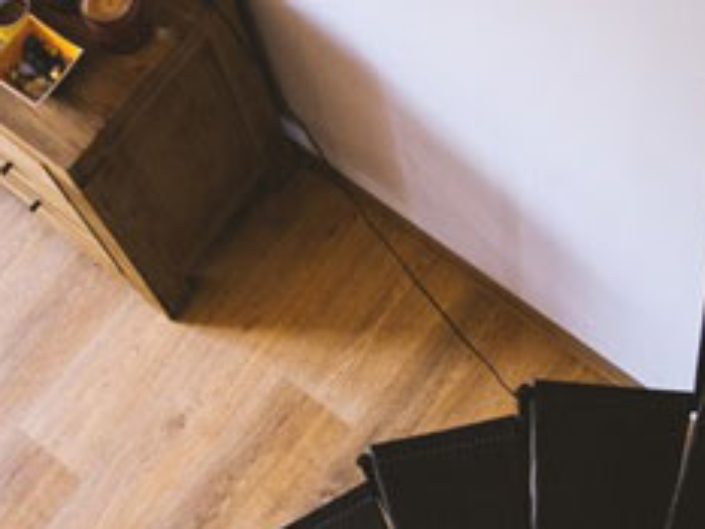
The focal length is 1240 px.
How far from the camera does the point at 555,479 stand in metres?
1.79

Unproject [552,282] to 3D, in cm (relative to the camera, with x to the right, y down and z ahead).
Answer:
(40, 4, 251)

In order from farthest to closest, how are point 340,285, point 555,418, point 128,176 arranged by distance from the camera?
point 340,285 → point 128,176 → point 555,418

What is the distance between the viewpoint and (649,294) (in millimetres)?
2232

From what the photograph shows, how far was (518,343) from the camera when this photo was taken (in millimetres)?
2762

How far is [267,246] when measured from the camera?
2.94m

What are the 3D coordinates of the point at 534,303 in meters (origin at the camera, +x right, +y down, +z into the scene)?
(0.39, 0.09, 2.70)

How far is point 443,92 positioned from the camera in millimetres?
2190

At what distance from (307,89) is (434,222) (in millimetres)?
405

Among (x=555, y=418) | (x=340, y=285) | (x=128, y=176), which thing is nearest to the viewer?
(x=555, y=418)

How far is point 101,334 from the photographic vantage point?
2.91 metres

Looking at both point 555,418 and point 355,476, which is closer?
point 555,418

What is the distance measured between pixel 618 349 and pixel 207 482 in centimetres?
94

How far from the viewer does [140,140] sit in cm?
239

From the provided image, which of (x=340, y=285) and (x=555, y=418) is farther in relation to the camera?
(x=340, y=285)

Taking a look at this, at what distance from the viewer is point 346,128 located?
2.67 m

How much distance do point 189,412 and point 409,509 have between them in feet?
3.07

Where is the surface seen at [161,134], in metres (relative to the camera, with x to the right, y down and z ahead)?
(-0.37, -0.26, 2.44)

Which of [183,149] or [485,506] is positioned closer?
[485,506]

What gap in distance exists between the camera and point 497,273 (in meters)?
2.71

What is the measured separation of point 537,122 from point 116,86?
0.79m

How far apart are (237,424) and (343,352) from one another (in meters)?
0.29

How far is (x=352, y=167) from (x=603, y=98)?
42.7 inches
